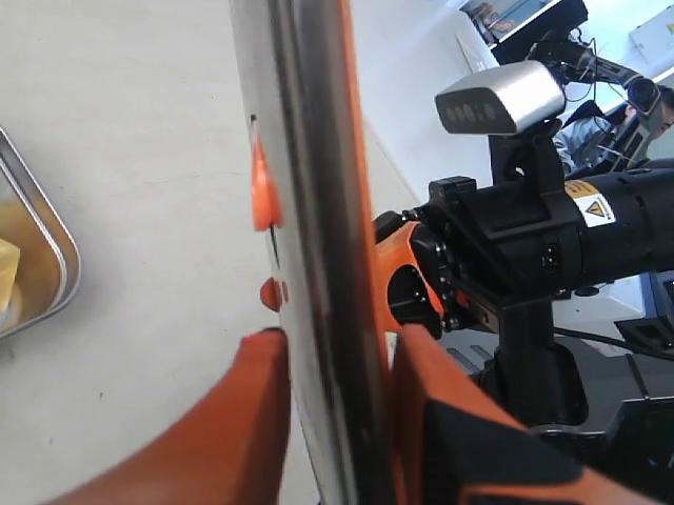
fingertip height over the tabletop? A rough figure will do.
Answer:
About 26 cm
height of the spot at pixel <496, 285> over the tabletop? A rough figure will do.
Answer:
About 25 cm
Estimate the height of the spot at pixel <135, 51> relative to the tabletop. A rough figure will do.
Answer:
About 0 cm
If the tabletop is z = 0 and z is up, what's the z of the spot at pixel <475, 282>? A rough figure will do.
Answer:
About 24 cm
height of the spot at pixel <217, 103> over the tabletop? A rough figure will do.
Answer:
About 0 cm
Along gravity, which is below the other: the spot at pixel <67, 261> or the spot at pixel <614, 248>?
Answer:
The spot at pixel <67, 261>
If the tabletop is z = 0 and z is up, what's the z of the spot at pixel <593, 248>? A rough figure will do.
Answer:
About 29 cm
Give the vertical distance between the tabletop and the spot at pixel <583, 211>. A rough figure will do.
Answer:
About 29 cm
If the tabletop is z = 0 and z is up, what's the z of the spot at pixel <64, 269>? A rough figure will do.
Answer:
About 6 cm
